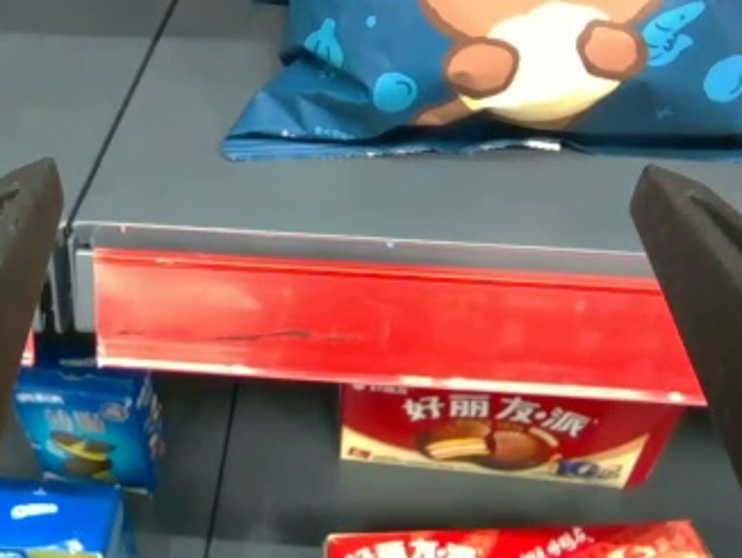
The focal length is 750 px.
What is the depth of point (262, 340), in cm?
25.2
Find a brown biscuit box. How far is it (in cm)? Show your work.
Position in the image: (526, 436)
Edge pixels: (342, 426), (663, 446)
Apparent size = √((663 - 342)² + (446 - 426)²) = 322 px
Real size ≈ 26.6 cm
Depth = focal length × real size / apparent size = 750 × 26.6 / 322 = 62.0 cm
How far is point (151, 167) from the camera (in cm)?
27.8
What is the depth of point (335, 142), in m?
0.29
